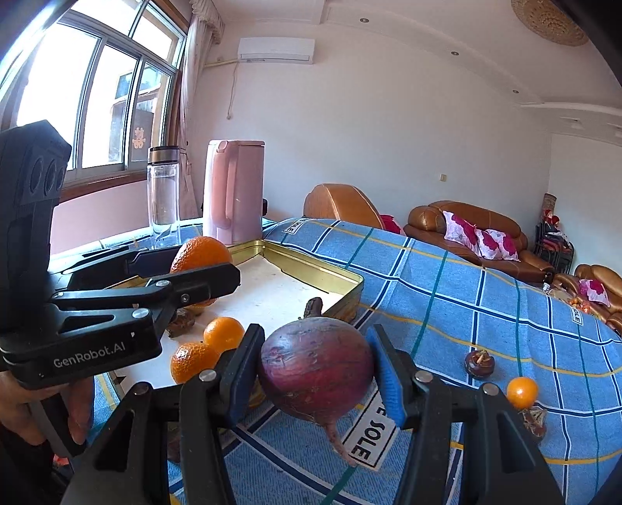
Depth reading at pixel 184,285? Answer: About 10.7 cm.
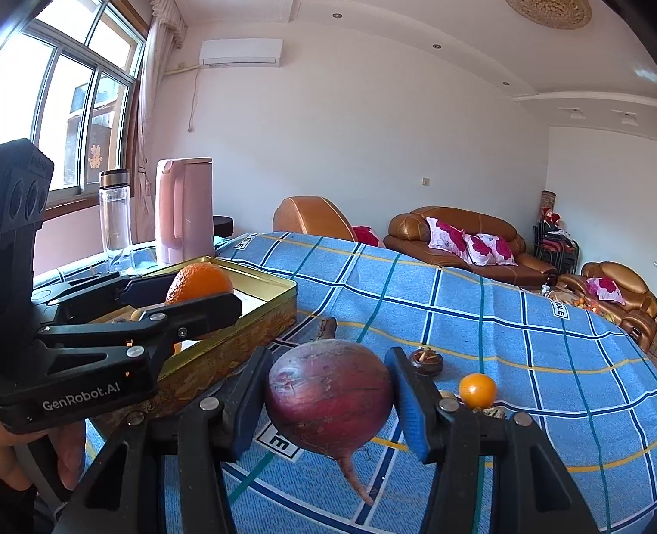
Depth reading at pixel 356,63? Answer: About 216.9 cm.
